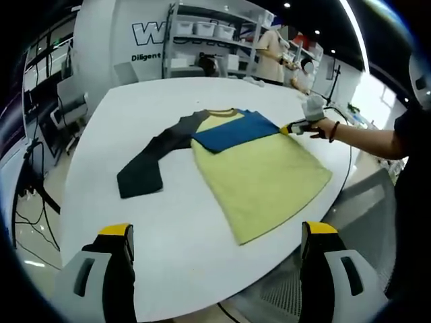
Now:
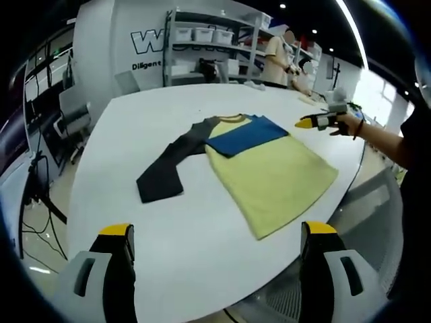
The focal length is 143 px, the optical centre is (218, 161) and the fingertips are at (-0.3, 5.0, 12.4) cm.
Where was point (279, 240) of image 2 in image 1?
[264, 244]
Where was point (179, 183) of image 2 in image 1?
[159, 179]
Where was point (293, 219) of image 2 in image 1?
[280, 224]
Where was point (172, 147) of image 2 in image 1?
[156, 140]
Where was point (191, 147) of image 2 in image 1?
[176, 141]
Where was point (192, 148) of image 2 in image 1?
[177, 142]
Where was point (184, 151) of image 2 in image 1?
[168, 145]
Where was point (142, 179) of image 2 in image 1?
[122, 173]
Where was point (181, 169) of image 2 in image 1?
[163, 165]
